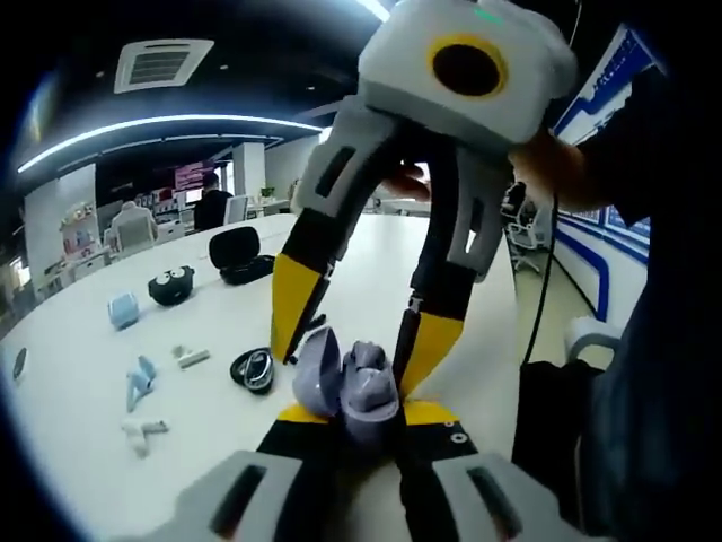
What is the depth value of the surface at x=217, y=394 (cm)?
That's 12.0 cm.
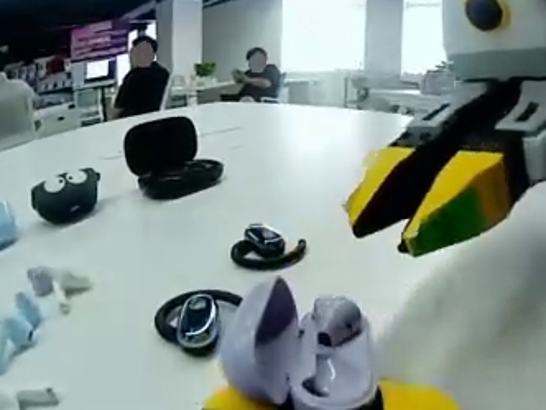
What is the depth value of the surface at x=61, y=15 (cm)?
That's 384.0 cm.
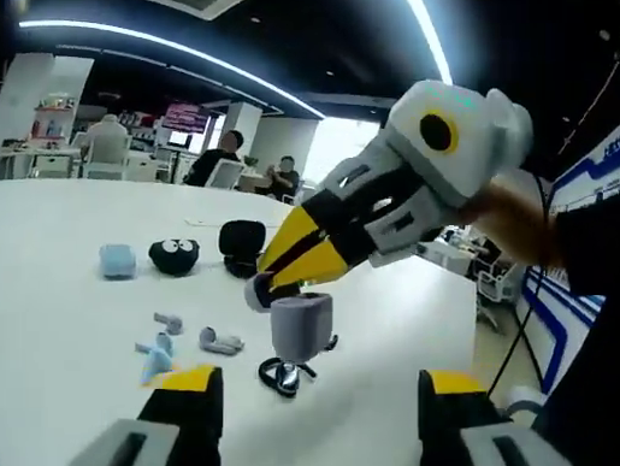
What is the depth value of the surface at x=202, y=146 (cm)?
That's 595.5 cm.
